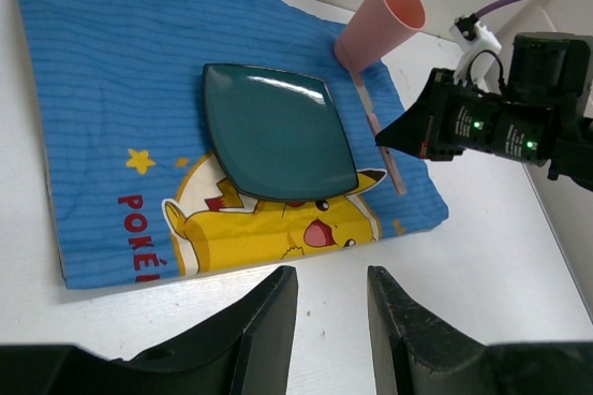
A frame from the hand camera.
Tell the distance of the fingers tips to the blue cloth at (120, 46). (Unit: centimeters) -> 41.5
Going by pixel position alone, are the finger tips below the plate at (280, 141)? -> yes
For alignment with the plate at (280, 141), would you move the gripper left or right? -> left
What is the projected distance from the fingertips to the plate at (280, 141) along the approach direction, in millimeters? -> 309
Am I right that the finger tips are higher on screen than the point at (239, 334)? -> yes
